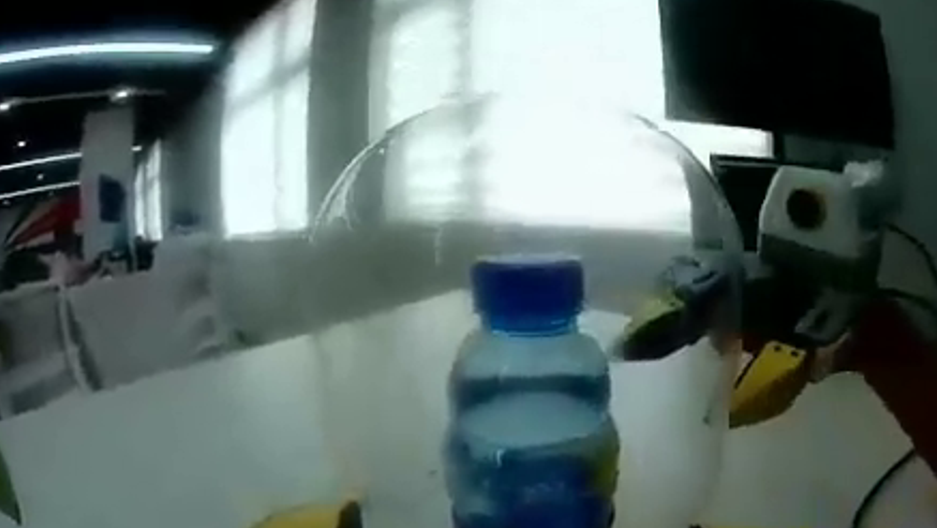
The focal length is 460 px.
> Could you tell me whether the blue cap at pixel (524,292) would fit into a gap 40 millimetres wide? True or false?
true
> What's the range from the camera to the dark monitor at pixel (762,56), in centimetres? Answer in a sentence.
The dark monitor at pixel (762,56) sits 78.8 centimetres from the camera.
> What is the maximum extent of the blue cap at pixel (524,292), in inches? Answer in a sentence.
Physically, the blue cap at pixel (524,292) is about 1.5 inches in length.
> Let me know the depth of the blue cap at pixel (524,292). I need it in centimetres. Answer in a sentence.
From the lens, the blue cap at pixel (524,292) is about 15.0 centimetres away.
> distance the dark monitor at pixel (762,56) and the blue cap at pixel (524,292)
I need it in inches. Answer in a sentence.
The blue cap at pixel (524,292) lies at a distance from the dark monitor at pixel (762,56) of about 39.4 inches.
